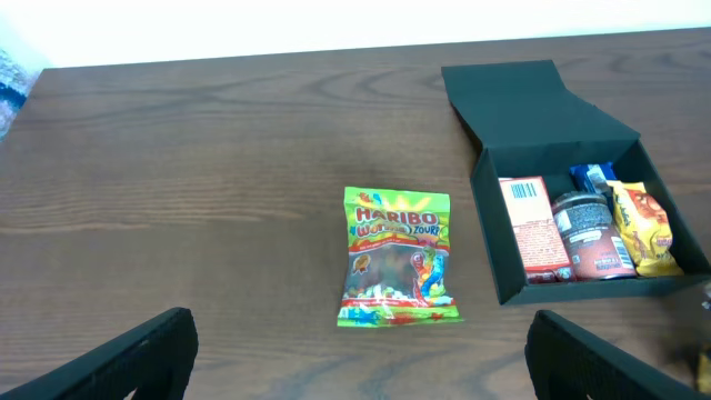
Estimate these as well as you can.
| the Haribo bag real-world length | 173 millimeters |
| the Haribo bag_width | 120 millimeters |
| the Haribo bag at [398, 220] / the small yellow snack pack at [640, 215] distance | 273 millimeters |
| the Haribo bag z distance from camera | 463 millimeters |
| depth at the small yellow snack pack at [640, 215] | 401 millimeters |
